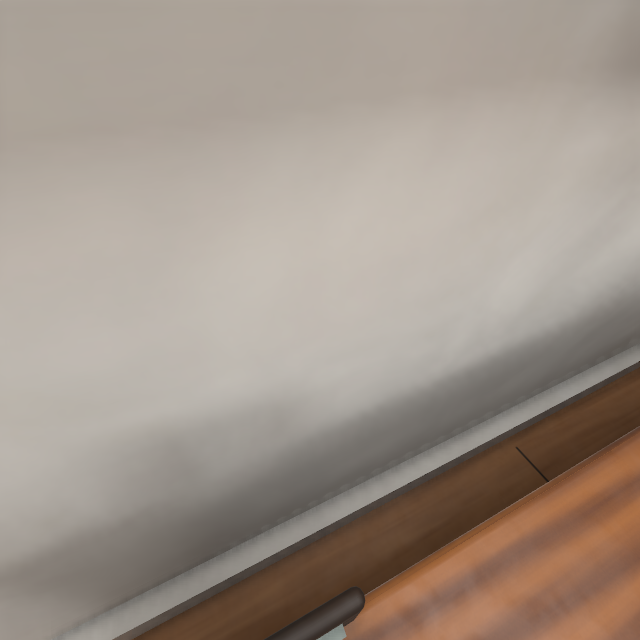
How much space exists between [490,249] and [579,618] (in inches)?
16.74

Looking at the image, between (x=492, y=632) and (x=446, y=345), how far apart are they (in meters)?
0.41

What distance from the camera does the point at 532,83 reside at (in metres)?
0.31

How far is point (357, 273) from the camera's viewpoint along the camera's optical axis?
1.254ft

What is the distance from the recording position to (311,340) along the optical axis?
0.43 metres

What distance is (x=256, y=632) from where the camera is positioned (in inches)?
31.31

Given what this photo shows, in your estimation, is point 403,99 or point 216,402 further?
point 216,402

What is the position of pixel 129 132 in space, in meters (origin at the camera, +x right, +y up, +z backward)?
(-0.133, 0.131, -0.211)

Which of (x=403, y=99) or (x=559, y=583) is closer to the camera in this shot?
(x=403, y=99)

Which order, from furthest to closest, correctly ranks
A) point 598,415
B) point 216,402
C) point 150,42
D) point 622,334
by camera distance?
1. point 598,415
2. point 622,334
3. point 216,402
4. point 150,42

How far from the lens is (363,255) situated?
1.206 ft

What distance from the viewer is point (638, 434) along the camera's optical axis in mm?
395

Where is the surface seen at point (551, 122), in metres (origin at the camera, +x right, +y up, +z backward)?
(0.273, 0.233, -0.356)

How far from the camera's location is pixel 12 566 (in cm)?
47.8

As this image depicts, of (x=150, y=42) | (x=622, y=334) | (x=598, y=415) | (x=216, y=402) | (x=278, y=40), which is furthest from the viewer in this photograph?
(x=598, y=415)

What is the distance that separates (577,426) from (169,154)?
1541mm

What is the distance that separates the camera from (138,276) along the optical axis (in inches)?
10.84

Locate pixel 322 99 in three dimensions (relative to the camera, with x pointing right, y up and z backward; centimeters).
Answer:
(0.2, 18.0, -24.6)

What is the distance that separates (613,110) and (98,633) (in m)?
1.42

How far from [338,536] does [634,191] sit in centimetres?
110.4

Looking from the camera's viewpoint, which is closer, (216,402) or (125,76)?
(125,76)

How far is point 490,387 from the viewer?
87.6 cm

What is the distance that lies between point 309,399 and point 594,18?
0.57m
